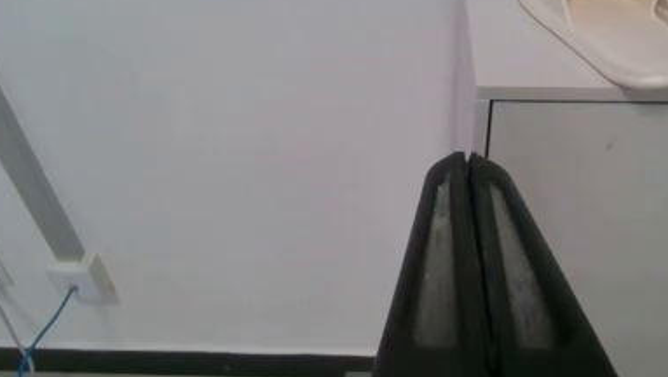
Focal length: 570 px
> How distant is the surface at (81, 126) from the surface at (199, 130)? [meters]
approx. 0.123 m
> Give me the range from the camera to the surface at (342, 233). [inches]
approx. 26.8 in
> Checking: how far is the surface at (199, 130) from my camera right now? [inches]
approx. 24.3 in
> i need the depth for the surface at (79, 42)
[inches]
approx. 22.5 in
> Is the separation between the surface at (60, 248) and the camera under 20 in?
no
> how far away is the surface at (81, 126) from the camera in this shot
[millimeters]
approx. 632 mm
